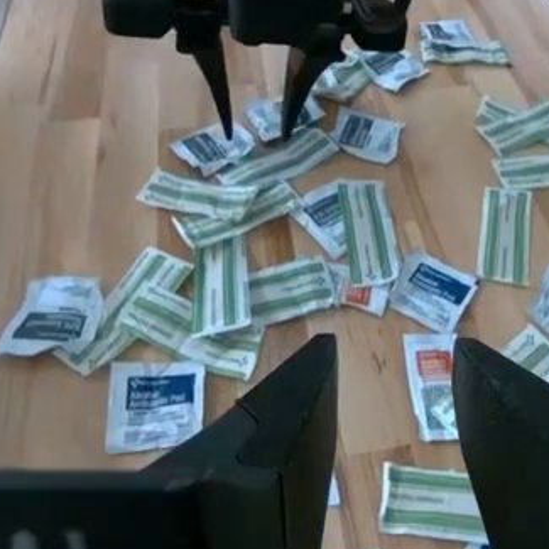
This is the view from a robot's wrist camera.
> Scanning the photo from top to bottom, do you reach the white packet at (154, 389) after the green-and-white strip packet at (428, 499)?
No
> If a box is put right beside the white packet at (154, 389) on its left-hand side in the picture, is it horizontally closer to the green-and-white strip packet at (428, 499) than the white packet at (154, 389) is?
No
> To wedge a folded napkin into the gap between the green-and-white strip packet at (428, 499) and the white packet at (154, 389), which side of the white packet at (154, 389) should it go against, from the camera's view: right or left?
Right
